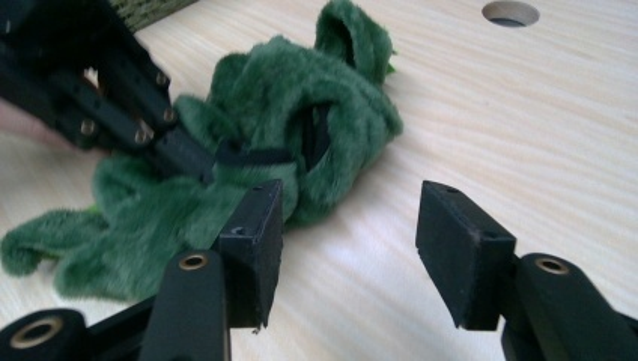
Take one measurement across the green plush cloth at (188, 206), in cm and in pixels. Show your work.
Actual size ≈ 22.8 cm
Edges: (78, 296), (390, 42)
Size in the image = √((390 − 78)² + (296 − 42)²) = 402 px
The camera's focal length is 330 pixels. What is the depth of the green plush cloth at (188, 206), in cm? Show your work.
Depth = focal length × actual size / size in the image = 330 × 22.8 / 402 = 18.7 cm
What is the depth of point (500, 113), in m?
0.233
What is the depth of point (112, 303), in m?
0.178
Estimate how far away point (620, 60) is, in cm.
25.2
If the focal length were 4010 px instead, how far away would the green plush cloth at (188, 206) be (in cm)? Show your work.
Depth = focal length × actual size / size in the image = 4010 × 22.8 / 402 = 227.4 cm
